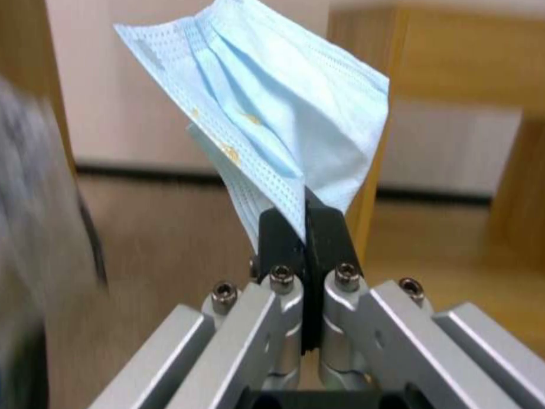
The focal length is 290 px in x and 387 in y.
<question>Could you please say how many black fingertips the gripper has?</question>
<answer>The gripper has two black fingertips.</answer>
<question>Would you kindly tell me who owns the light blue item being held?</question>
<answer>Sorry, the photo can't show that</answer>
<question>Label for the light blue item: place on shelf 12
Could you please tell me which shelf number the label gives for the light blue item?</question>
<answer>The label gives shelf 12.</answer>
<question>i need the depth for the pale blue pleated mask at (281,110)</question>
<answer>Close to 14.6 cm.</answer>
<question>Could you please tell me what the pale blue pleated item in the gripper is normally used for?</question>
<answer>Covering the nose and mouth</answer>
